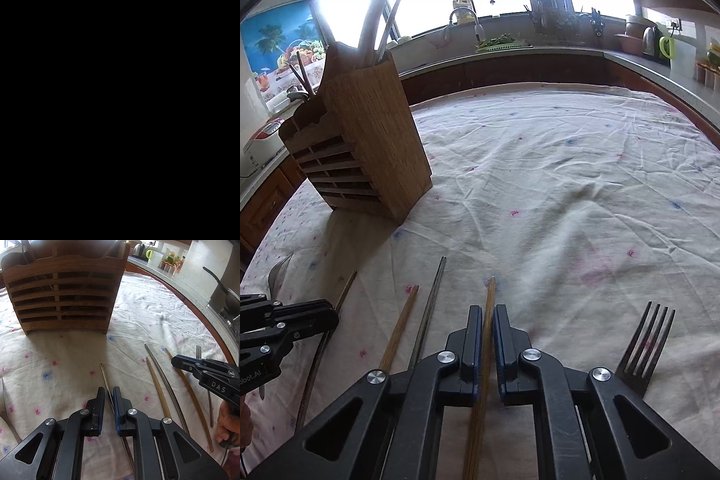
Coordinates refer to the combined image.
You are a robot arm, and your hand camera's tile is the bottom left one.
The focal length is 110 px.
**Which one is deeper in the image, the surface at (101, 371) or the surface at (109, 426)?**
the surface at (101, 371)

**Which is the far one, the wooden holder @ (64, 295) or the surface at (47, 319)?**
the surface at (47, 319)

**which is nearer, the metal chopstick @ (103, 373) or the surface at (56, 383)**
the surface at (56, 383)

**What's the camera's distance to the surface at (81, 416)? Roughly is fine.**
70 mm

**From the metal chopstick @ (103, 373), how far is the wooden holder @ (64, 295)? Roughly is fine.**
108 mm

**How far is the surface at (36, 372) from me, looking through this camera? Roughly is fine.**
113 mm

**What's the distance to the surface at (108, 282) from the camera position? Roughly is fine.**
106 mm

